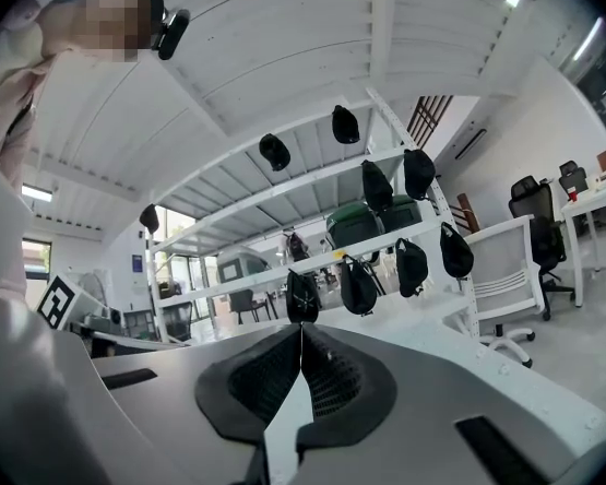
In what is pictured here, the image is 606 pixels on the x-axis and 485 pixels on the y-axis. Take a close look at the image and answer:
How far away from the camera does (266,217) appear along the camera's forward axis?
1.224m

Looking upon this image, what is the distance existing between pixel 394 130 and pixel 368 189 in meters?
0.571

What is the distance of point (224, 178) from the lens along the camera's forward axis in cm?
122.6

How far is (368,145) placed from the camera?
1.317m

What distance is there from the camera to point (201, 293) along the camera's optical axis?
0.895 m

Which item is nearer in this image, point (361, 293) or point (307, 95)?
point (361, 293)

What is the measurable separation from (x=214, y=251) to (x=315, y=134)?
1.423m

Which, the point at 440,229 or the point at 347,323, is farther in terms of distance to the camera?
the point at 347,323

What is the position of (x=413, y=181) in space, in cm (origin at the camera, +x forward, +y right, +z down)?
(68.6, 53.1, -29.3)

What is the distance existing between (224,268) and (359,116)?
4.722 ft

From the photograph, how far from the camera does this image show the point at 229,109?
1.498 m

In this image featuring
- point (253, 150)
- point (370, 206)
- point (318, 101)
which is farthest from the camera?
point (318, 101)

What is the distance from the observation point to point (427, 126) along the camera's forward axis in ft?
9.979

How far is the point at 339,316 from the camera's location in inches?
41.11

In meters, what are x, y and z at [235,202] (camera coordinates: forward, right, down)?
(1.648, -0.718, -0.426)

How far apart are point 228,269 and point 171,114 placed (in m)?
1.855

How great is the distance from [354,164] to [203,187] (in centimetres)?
118.5

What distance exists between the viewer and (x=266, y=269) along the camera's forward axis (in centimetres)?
123.0

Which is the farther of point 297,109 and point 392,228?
point 297,109

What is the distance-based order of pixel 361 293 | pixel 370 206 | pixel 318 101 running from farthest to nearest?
pixel 318 101
pixel 370 206
pixel 361 293

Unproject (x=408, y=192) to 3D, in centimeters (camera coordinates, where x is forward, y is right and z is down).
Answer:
(71.8, 52.2, -24.6)

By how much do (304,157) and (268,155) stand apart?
52.0 cm

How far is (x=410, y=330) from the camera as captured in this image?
512mm
